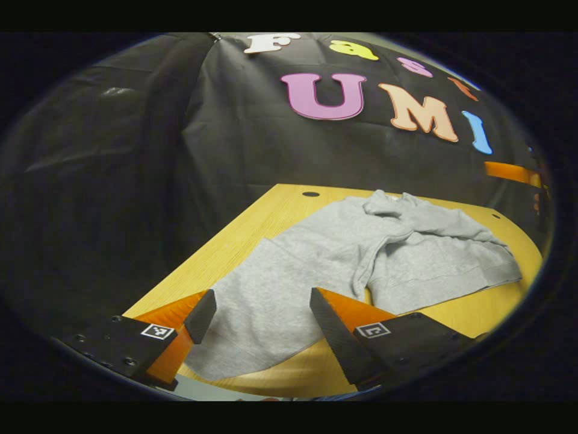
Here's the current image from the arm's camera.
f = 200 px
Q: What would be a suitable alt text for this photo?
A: A gripper's two jaws reach toward a grey garment lying on a wooden table in front of a black backdrop.
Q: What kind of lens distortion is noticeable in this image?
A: The view has a curved, fisheye look with dark edges around it.
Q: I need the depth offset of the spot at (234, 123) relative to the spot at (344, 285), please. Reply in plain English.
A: With the spot at (344, 285) set to zero depth, the spot at (234, 123) sits at 44.1 cm.
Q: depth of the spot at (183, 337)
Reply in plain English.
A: Measured from the camera, the spot at (183, 337) is 7.0 cm away.
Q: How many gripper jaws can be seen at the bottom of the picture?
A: Two jaws
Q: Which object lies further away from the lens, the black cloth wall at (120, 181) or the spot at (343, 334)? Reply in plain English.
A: Of the black cloth wall at (120, 181) and the spot at (343, 334), the one with the larger depth is the black cloth wall at (120, 181).
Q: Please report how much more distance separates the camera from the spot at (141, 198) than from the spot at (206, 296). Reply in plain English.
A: The difference in camera distance, the spot at (141, 198) minus the spot at (206, 296), is 36.1 cm.
